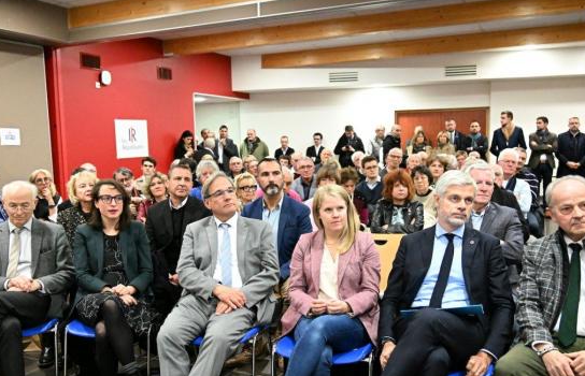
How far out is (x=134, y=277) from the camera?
10.0ft

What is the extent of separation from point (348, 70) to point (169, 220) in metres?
8.75

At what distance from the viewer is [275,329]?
11.2 feet

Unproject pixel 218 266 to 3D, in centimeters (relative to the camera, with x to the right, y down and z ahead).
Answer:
(-42, 45, 292)

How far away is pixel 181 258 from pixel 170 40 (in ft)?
22.9

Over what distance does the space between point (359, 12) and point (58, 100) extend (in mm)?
4463

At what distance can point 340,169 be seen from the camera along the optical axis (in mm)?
4809

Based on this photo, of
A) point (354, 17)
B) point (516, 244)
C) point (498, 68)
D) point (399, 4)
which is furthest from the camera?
point (498, 68)

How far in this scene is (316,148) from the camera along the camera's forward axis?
11.4 m

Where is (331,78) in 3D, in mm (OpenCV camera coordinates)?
(860, -2414, 11503)

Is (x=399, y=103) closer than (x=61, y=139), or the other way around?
(x=61, y=139)

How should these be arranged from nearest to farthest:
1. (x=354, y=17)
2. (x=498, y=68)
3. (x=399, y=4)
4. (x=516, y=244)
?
(x=516, y=244)
(x=399, y=4)
(x=354, y=17)
(x=498, y=68)

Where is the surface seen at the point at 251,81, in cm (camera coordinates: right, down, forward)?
(-93, -239, 1153)

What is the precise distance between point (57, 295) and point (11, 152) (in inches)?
162

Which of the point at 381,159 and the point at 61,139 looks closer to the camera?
the point at 61,139

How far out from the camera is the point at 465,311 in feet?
7.50

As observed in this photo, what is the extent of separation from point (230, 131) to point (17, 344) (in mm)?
10102

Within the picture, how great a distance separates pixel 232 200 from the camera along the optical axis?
2.98 meters

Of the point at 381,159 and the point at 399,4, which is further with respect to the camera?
the point at 381,159

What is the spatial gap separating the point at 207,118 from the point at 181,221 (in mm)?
9493

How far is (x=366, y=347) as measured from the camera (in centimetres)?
249

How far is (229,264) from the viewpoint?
2.93 meters

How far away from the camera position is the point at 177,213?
348 cm
